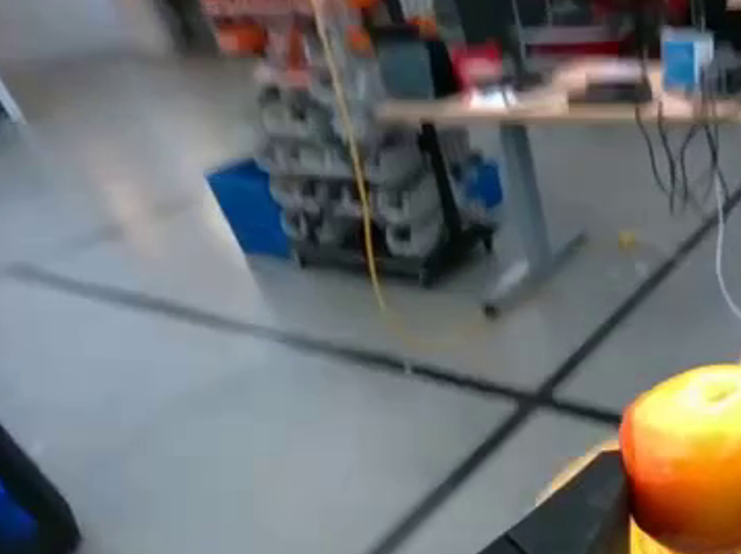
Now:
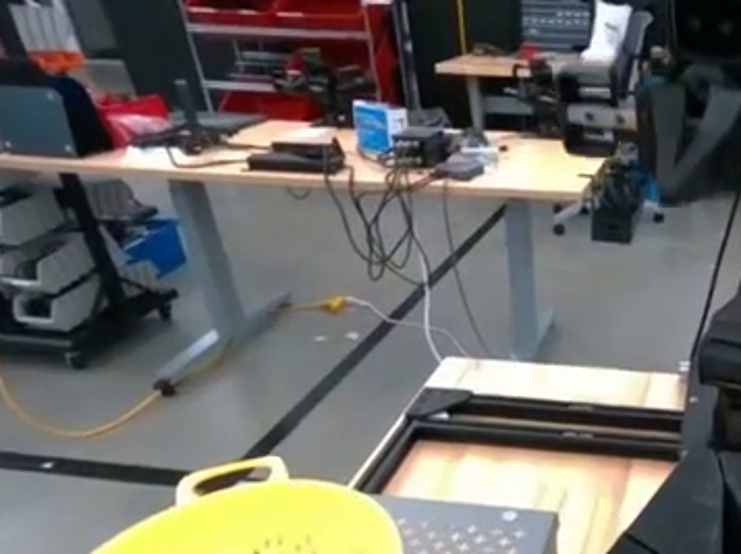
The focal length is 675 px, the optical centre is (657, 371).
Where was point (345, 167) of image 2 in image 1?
[654, 101]
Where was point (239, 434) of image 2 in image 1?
[546, 355]
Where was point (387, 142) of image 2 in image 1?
[693, 75]
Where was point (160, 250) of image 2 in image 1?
[486, 189]
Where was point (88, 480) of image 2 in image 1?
[434, 385]
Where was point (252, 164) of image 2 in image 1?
[571, 103]
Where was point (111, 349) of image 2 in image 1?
[449, 273]
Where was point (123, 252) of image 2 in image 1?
[461, 190]
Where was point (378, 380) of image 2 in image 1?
[665, 315]
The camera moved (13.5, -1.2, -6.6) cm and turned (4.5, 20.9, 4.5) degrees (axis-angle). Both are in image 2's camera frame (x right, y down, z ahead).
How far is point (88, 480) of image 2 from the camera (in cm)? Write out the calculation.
In image 1: (434, 385)
Lens distortion: too large to triangulate
Depth ~ 193.2 cm
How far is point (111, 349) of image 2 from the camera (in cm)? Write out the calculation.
In image 1: (449, 273)
Lens distortion: too large to triangulate
Depth ~ 254.6 cm
